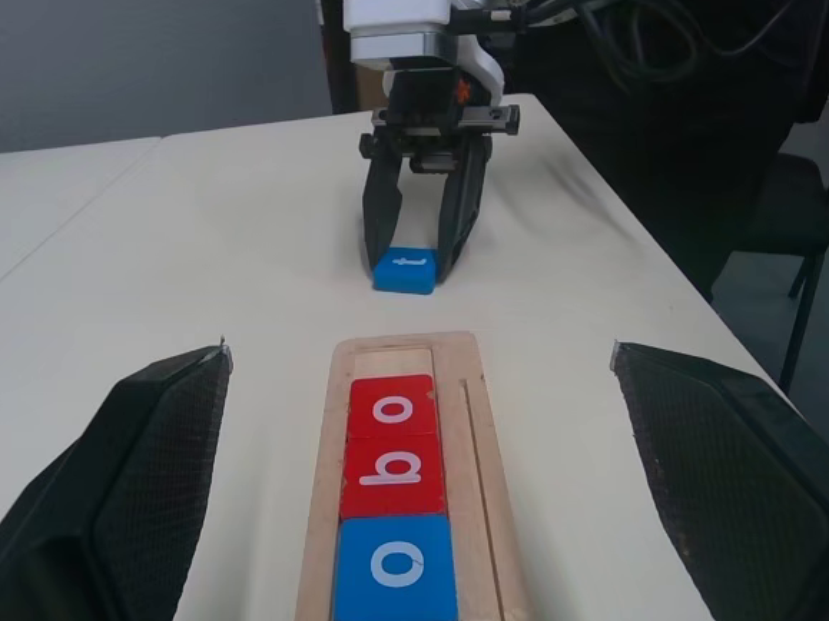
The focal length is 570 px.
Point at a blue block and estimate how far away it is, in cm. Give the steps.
Location: (395, 564)
Opposite edges: (335, 576), (453, 575)
Apparent size = √((453 − 335)² + (576 − 575)²) = 118 px
True size ≈ 3.0 cm
Distance = focal length × true size ÷ apparent size = 570 × 3.0 ÷ 118 = 14.5 cm
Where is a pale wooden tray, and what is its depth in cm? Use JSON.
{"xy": [494, 604], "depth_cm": 13.8}
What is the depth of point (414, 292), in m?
0.28
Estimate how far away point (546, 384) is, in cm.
21.5
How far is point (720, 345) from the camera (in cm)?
22.6
